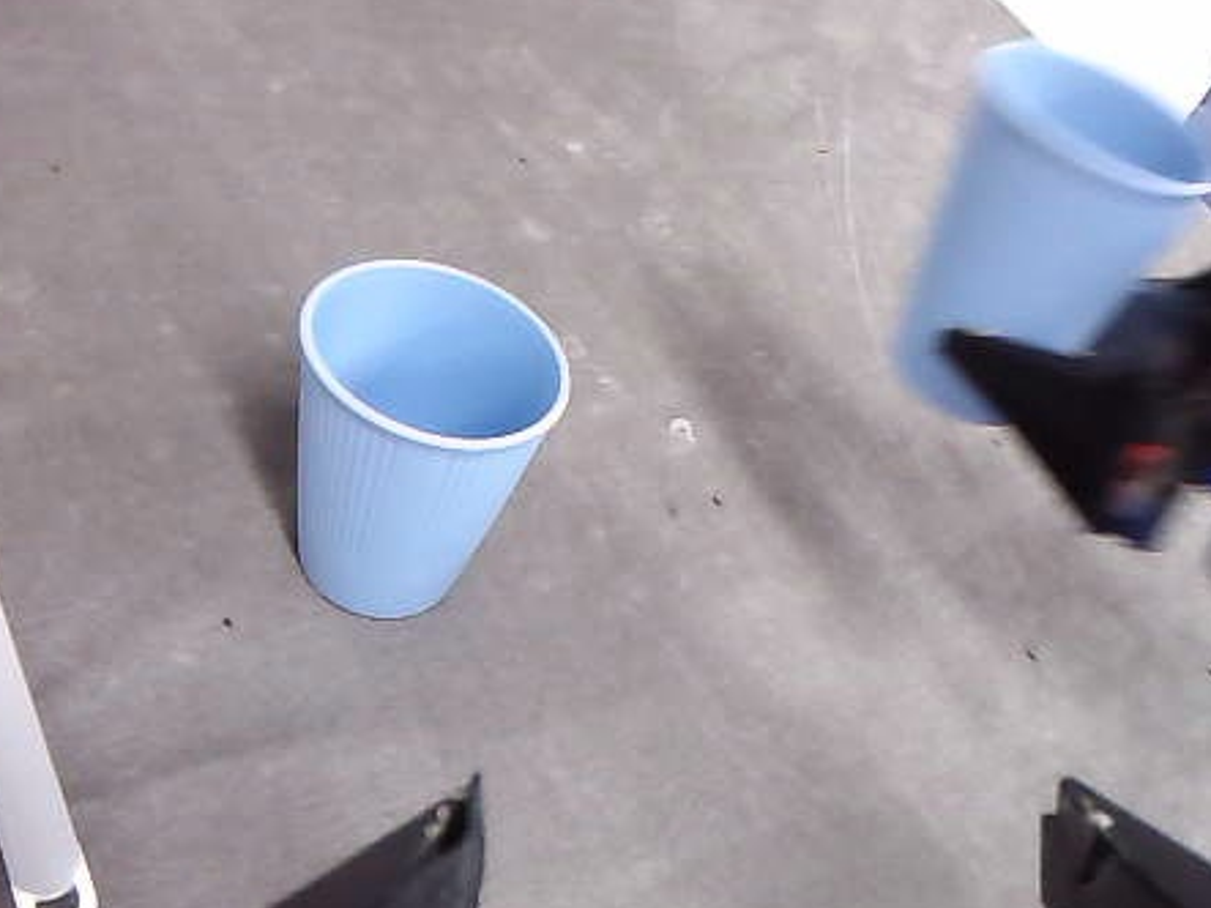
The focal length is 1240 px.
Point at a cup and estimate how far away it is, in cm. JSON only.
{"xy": [433, 389], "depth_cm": 44.5}
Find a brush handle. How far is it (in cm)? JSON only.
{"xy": [20, 786], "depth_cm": 34.7}
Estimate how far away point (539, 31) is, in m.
0.742
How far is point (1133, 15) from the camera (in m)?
1.525
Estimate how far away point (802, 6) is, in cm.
91.4
